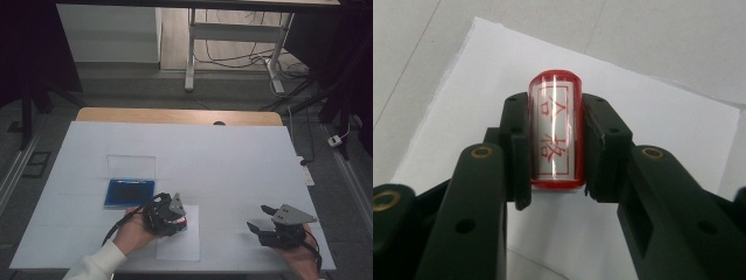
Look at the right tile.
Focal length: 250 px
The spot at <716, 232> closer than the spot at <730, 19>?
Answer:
Yep
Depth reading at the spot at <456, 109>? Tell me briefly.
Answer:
The camera is separated from the spot at <456, 109> by 12.9 cm.
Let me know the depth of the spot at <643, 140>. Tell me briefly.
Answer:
The spot at <643, 140> lies at roughly 13.5 cm from the camera.
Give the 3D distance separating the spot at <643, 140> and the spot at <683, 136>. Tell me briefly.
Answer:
Measured in 3D, the distance from the spot at <643, 140> to the spot at <683, 136> is 2.2 cm.
